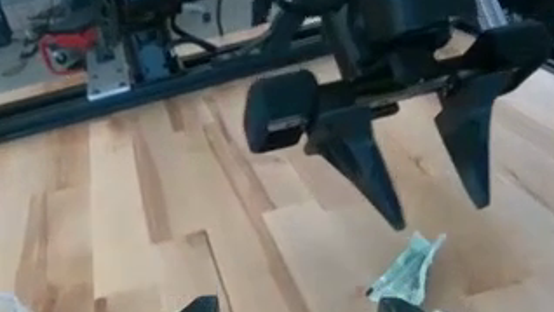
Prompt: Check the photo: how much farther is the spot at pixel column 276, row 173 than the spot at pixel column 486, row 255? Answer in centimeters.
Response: Just about 12.3cm.

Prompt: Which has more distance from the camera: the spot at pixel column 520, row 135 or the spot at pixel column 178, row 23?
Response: The spot at pixel column 178, row 23 lies farther out.

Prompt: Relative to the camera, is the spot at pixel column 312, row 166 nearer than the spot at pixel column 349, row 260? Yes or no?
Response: no

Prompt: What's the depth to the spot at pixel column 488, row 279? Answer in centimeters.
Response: Maybe 33.7cm.

